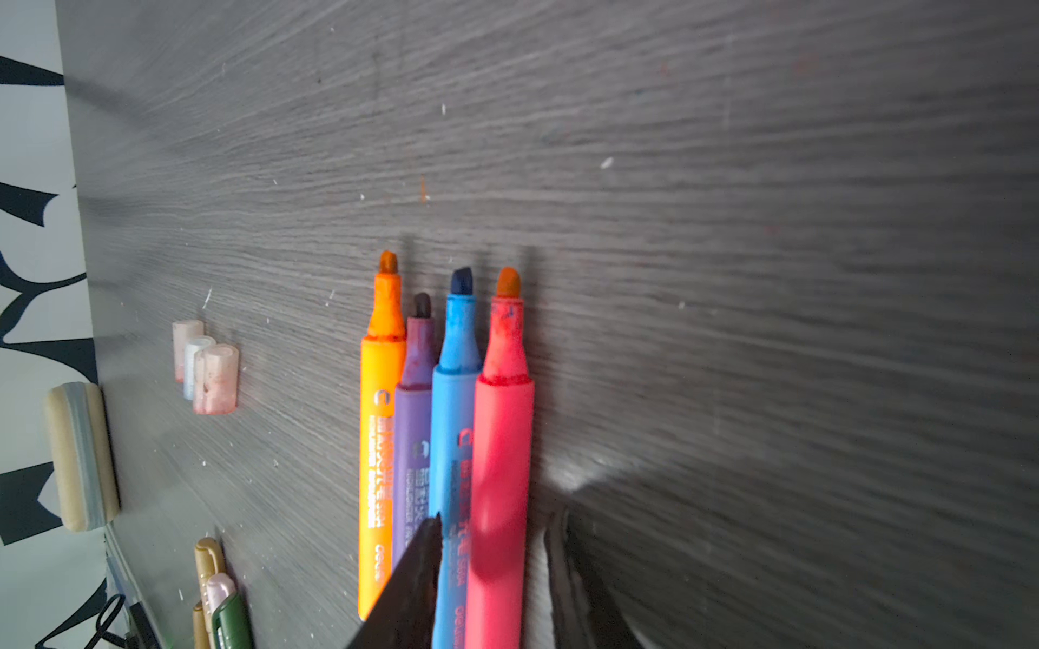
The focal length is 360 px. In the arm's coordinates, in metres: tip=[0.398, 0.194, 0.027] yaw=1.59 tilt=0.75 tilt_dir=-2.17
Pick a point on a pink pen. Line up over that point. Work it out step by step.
Pink pen: pixel (500, 438)
Spot straight below the gripper: (494, 534)
Offset right in the image: about 0.002 m
Offset up in the image: about 0.025 m
Image right, in the arm's axes = (cos(yaw), sin(yaw)) = (cos(1.59), sin(1.59)) = (-0.019, 1.000)
Image up, in the arm's axes = (-sin(yaw), cos(yaw)) = (-1.000, -0.019)
Move = offset right * image right + offset up * image up = 0.002 * (-0.019, 1.000) + 0.025 * (-1.000, -0.019) = (-0.025, 0.002) m
Goal = tip + move = (0.398, 0.194) + (-0.025, 0.002) = (0.373, 0.196) m
Distance to move = sqrt((-0.025)^2 + 0.002^2) = 0.025 m
Lined up already (within 0.02 m)? 0.025 >= 0.02, so no
